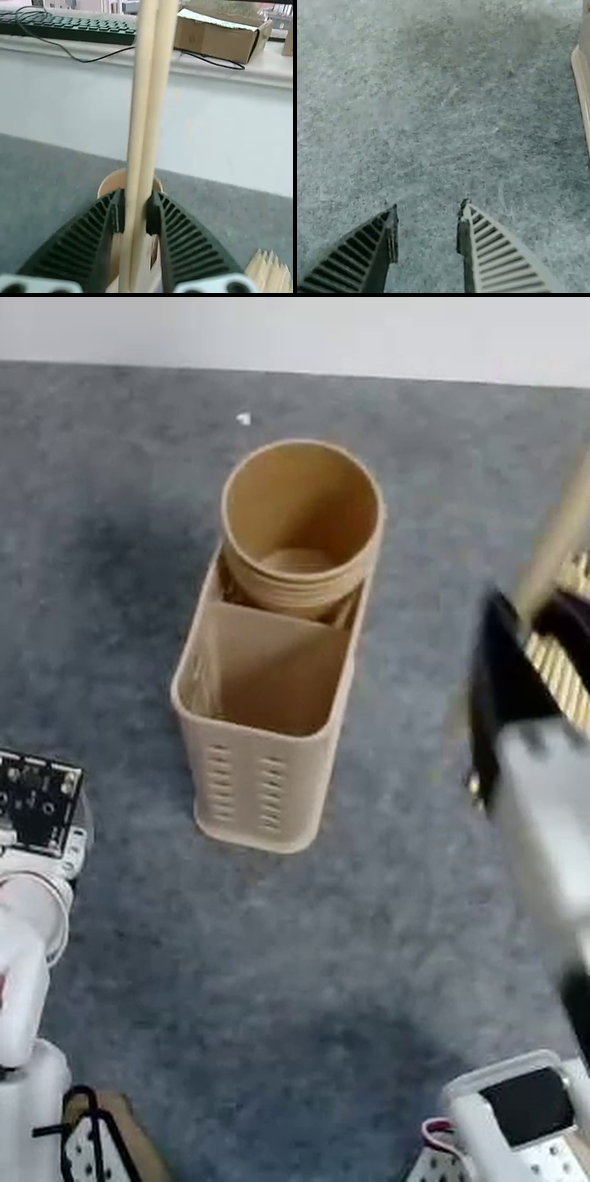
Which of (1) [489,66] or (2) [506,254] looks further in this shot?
(1) [489,66]

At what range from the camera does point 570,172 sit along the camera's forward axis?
0.641 ft

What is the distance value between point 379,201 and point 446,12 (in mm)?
179

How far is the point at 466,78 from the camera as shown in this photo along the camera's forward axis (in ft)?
0.834

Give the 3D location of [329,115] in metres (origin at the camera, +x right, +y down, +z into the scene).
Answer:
(-0.088, -0.024, 0.266)

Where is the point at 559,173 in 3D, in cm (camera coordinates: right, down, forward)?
(6.3, 1.5, 19.6)

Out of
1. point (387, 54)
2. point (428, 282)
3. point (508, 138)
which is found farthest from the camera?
point (387, 54)

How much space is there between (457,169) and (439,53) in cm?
10.8

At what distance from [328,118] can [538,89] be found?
15.4cm

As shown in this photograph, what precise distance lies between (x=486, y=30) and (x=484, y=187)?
137 mm

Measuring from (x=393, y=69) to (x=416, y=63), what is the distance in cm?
1.9

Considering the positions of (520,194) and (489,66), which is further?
(489,66)

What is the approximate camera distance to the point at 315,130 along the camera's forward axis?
260mm

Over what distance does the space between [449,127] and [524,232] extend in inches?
3.32

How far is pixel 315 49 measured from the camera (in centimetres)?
32.1

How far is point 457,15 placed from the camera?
0.299 meters

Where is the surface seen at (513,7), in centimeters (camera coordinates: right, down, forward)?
(5.5, -10.9, 28.7)

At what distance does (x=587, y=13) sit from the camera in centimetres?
19.7

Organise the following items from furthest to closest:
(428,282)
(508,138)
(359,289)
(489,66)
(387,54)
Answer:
1. (387,54)
2. (489,66)
3. (508,138)
4. (428,282)
5. (359,289)

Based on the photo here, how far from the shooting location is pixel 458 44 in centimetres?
27.8

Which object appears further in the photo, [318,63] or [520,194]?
[318,63]

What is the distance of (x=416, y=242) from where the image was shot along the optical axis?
191 millimetres

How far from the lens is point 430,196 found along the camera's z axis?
205mm
